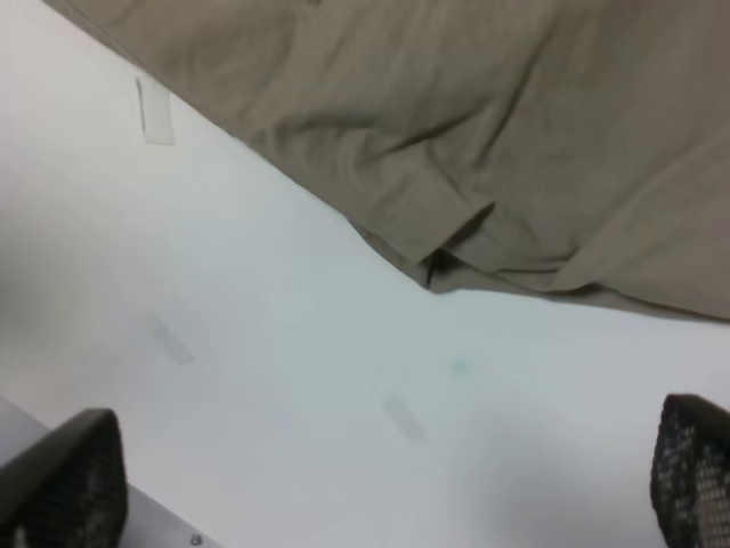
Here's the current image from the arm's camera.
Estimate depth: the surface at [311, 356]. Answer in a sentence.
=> It's about 0.335 meters away.
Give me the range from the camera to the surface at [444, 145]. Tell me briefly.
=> 0.305 meters, roughly.
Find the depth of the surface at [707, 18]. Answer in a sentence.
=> The camera is 0.284 meters from the surface at [707, 18].
